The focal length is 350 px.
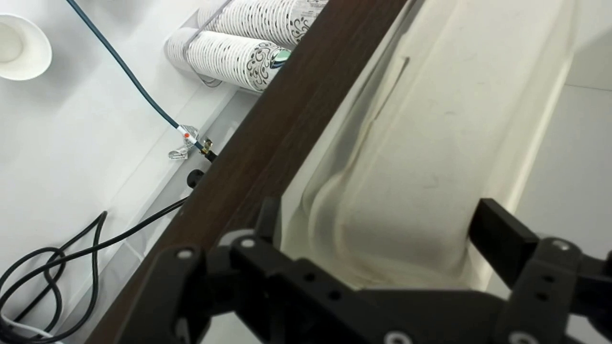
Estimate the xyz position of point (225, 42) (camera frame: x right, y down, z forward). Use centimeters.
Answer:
(-15.3, -24.3, 64.9)

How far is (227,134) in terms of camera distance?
2.470 feet

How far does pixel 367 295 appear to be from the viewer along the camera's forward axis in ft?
0.307

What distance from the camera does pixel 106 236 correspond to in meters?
0.731

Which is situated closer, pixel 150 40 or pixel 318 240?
pixel 318 240

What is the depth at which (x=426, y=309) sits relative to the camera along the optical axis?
0.089 metres

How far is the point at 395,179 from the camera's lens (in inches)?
6.12

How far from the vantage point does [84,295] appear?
678 mm

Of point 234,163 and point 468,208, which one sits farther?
point 234,163

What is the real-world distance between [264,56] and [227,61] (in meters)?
0.093

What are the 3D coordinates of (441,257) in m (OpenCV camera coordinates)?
(0.056, 0.036, 0.147)

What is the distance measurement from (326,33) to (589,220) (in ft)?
1.225

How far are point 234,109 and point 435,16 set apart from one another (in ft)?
2.163

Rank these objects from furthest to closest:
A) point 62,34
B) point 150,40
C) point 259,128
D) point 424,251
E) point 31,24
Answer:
1. point 150,40
2. point 62,34
3. point 31,24
4. point 259,128
5. point 424,251

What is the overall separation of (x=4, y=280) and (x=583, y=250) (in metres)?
0.847

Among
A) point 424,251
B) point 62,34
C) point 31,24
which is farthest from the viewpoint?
point 62,34

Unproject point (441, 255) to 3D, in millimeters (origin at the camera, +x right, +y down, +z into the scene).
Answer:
(56, 35, 147)

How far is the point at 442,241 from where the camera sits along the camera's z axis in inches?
5.77

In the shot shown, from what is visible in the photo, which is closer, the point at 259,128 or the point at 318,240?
the point at 318,240

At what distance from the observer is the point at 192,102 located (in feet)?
2.782

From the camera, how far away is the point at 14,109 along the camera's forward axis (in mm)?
603

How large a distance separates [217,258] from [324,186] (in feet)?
0.218

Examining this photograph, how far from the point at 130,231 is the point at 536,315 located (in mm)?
585
